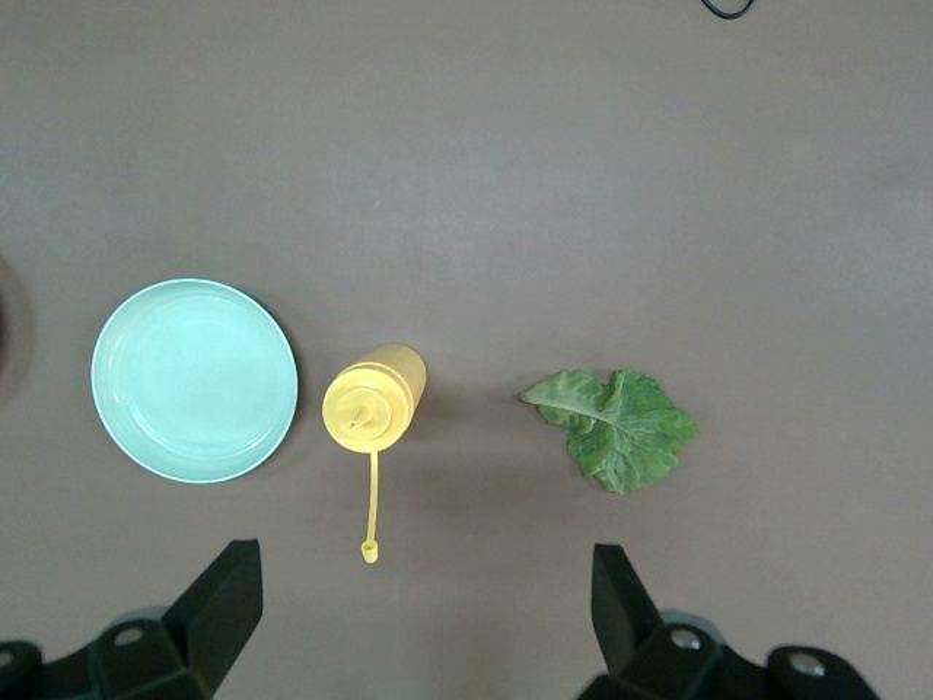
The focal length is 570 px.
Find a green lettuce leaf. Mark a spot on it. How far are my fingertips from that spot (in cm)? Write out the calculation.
Where the fingertips would meet: pixel (432, 558), depth ≈ 16.4 cm
Green lettuce leaf: pixel (627, 430), depth ≈ 54.9 cm
Forward = object depth − fingertip depth = 54.9 − 16.4 = 38.5 cm
Right of the fingertips ≈ 16.4 cm
Down from the fingertips ≈ 1.6 cm
Distance = √(forward² + right² + down²) = √(38.5² + 16.4² + 1.6²) = 41.9 cm
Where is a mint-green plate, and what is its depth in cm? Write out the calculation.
Location: (193, 365)
Edges: (92, 380), (296, 380)
Size in pixels = 296 − 92 = 204 px
Actual size ≈ 19.9 cm
Distance from the camera = focal length × actual size ÷ size in pixels = 570 × 19.9 ÷ 204 = 55.6 cm
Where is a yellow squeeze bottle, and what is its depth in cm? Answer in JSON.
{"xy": [371, 401], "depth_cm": 39.3}
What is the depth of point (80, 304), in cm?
55.4
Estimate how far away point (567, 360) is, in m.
0.56
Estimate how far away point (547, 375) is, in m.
0.56
